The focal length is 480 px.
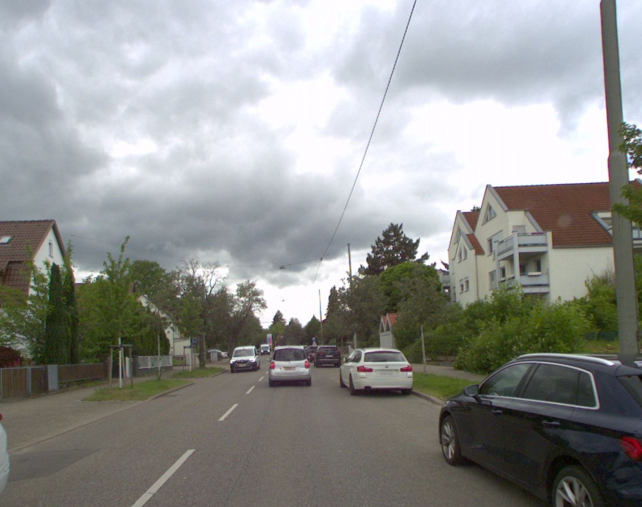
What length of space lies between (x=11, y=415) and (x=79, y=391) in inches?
622

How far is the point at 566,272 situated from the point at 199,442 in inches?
1254

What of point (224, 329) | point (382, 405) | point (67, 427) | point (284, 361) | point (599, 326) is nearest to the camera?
point (67, 427)

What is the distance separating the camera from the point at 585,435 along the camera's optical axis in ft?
11.2

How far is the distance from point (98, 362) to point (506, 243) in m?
27.9

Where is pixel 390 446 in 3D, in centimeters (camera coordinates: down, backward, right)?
(285, -697, 103)

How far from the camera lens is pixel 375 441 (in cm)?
729

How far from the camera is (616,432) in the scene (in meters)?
3.27

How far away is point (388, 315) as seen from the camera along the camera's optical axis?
40.4 metres

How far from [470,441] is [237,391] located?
12888mm

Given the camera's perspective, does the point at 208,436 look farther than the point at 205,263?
No

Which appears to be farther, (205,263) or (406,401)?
(205,263)

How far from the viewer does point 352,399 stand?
43.8 ft

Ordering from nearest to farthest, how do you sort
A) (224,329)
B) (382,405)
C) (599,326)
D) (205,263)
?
1. (382,405)
2. (599,326)
3. (205,263)
4. (224,329)

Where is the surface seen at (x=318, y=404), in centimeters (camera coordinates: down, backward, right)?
(393, -1226, -11)

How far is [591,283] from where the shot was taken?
91.1 feet

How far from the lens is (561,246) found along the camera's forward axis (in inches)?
1332

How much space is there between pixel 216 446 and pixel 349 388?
10.4 meters

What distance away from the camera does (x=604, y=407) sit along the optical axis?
11.4 feet

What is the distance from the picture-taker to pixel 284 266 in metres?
43.3

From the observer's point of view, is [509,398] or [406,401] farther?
[406,401]

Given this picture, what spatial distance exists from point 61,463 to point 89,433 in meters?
3.00

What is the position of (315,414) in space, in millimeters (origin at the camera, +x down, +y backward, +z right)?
(3498, -10185, -157)
